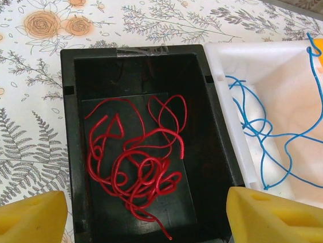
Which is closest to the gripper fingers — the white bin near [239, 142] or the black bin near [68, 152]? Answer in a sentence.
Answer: Closer one's the black bin.
